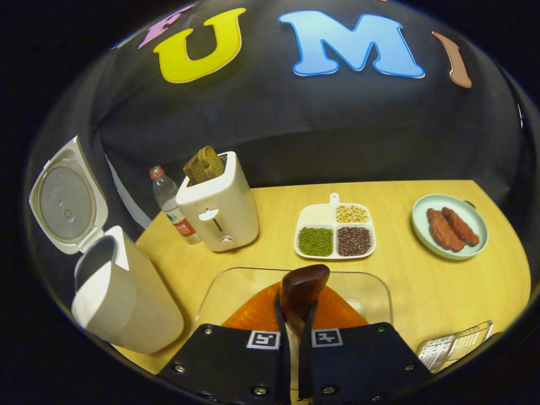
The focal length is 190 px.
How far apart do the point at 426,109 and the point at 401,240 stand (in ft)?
1.321

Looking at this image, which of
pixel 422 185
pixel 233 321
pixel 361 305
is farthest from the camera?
pixel 422 185

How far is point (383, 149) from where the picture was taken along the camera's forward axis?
39.0 cm

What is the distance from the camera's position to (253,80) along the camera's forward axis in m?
0.348

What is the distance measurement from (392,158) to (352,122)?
16.3 cm

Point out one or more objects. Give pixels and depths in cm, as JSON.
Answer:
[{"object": "wooden spoon", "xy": [300, 290], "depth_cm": 8.9}]

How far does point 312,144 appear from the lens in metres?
0.429

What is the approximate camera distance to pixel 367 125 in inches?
14.25

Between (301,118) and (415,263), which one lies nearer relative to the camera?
(415,263)

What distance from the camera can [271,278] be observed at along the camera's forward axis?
11.15 inches

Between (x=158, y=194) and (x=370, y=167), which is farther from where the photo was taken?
(x=370, y=167)

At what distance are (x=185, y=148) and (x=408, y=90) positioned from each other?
667 mm

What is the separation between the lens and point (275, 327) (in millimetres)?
74

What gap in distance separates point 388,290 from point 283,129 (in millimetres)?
450

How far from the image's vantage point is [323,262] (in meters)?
0.289

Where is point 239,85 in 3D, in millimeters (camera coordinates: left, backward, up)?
(90, -361, 335)

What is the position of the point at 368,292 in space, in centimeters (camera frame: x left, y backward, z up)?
(-14.4, -21.1, -15.6)

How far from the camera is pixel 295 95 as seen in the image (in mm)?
358
